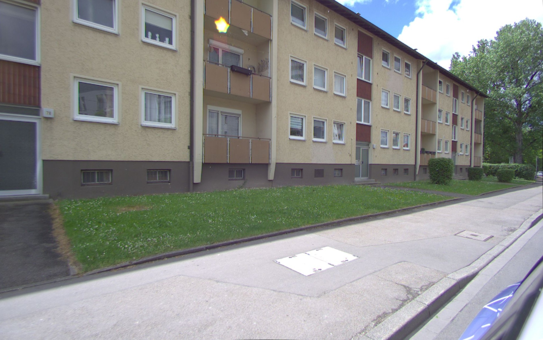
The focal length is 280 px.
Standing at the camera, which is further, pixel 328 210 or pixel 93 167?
pixel 93 167

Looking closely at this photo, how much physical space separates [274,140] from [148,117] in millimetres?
5470

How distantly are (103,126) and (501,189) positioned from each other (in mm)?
21485

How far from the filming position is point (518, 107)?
1579 inches

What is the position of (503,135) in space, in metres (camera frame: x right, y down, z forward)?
(33.53, -4.29, 39.92)

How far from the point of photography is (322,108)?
15517 mm

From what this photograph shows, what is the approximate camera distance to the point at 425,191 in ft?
44.8

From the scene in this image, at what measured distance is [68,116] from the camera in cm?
825

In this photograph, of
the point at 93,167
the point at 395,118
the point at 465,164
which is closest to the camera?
the point at 93,167

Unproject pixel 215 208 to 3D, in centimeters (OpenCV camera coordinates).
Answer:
(-126, 98, 676)

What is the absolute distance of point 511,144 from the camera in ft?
128

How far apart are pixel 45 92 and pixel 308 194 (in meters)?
8.50

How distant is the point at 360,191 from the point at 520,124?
42.2 metres

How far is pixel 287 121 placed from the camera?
13.8m

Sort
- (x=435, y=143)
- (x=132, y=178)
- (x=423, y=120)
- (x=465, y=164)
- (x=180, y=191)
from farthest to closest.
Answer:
(x=465, y=164), (x=435, y=143), (x=423, y=120), (x=180, y=191), (x=132, y=178)

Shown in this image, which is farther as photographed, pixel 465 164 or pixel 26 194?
pixel 465 164

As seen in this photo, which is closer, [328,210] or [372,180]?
[328,210]

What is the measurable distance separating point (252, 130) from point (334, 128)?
517 cm

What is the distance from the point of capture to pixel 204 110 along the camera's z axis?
39.7 ft

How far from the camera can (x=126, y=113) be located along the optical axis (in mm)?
9235

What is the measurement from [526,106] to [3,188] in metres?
56.6

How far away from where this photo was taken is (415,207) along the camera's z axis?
9294 millimetres

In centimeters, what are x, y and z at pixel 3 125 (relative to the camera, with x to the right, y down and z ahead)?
(-704, -106, 748)
